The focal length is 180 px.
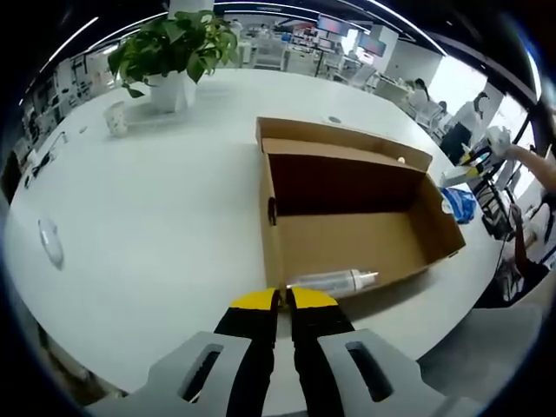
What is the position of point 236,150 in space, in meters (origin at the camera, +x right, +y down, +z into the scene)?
(-0.091, -0.106, 0.329)

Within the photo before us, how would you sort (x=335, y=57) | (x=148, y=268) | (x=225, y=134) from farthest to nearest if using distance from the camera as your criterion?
(x=335, y=57) → (x=225, y=134) → (x=148, y=268)

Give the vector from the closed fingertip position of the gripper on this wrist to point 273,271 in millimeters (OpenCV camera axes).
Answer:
(-7, 1, 16)

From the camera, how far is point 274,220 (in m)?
0.149

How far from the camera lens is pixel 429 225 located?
0.253 metres

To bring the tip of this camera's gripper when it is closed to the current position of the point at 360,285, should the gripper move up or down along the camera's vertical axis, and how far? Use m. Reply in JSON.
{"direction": "down", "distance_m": 0.041}

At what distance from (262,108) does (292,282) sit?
0.460 m

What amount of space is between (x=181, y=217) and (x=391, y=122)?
0.838m

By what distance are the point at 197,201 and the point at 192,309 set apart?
151 millimetres

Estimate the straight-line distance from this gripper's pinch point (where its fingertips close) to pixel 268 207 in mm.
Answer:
61

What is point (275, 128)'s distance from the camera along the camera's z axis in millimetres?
323

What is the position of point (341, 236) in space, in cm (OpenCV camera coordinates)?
(8.2, 4.3, 25.2)

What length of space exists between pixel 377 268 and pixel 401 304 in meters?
0.073

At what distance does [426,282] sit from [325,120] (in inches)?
18.71

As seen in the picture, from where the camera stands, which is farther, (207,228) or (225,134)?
(225,134)

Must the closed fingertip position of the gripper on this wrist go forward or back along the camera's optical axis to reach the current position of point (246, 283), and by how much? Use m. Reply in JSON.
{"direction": "forward", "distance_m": 0.071}

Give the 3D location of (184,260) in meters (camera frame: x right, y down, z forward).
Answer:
(-0.124, 0.066, 0.195)

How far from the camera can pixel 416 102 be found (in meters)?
2.050

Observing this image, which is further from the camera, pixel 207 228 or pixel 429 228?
pixel 429 228

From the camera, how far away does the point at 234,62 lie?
39.8cm

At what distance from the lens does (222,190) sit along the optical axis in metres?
0.268

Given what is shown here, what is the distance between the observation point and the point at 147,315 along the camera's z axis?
14.1 centimetres

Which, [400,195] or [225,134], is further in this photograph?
[225,134]

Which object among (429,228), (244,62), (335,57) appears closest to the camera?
(429,228)

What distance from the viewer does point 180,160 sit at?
29.2 cm

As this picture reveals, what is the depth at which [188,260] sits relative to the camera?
0.197m

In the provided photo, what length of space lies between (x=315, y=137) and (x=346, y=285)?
0.283 meters
